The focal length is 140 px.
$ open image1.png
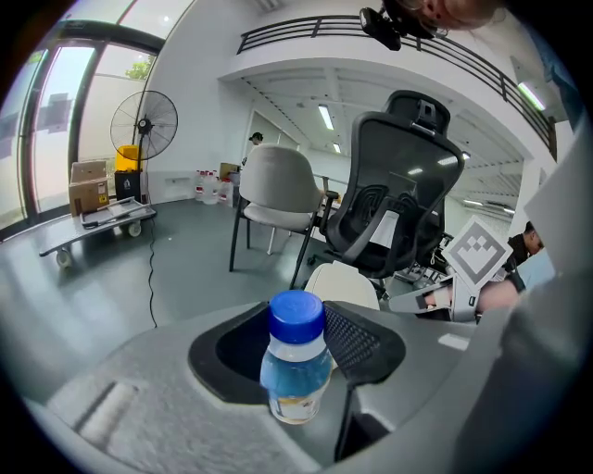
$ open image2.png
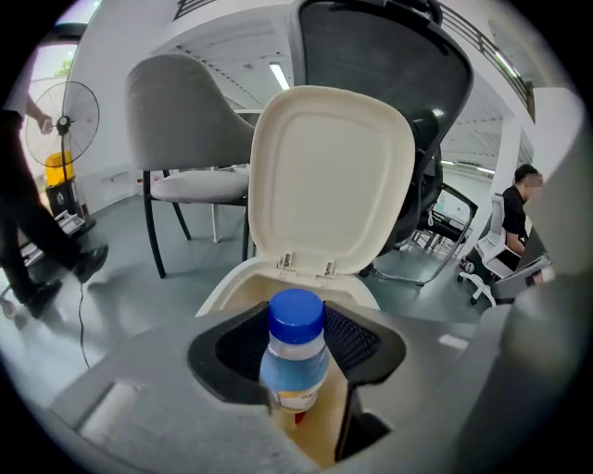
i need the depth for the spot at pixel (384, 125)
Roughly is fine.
around 12 cm
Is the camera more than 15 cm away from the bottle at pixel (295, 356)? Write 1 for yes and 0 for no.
0
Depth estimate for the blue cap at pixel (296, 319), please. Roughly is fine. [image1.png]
around 9 cm
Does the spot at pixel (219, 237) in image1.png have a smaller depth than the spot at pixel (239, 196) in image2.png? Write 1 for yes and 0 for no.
0
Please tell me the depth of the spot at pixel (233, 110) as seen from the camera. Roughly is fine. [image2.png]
around 26 cm
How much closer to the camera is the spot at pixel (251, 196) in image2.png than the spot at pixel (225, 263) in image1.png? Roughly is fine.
79 cm
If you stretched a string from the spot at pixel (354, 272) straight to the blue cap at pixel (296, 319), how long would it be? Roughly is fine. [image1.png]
around 46 cm
